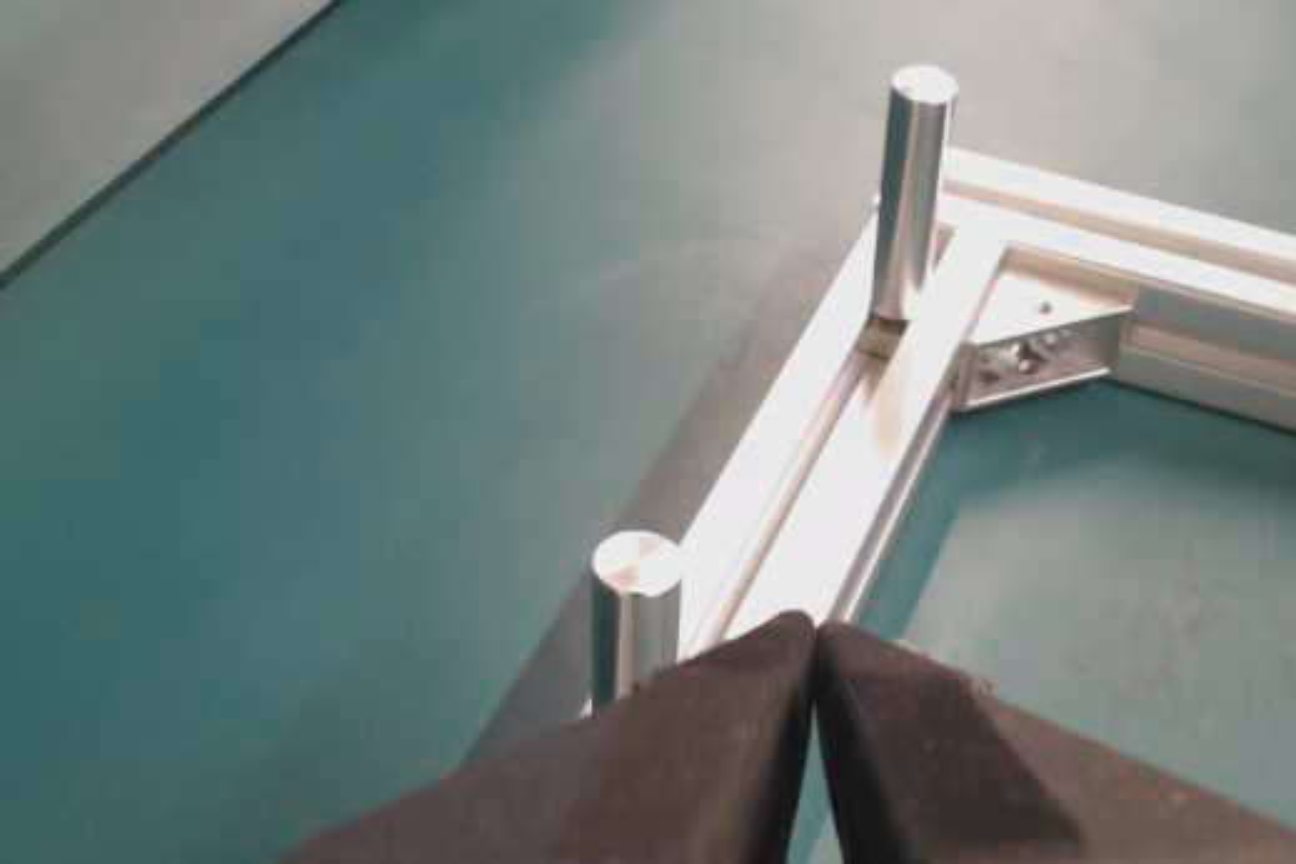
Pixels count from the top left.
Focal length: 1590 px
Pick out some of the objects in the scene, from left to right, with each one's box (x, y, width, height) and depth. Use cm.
- silver metal cylinder: [592, 532, 90, 175]; 20.1 cm
- silver metal cylinder: [871, 65, 88, 257]; 28.0 cm

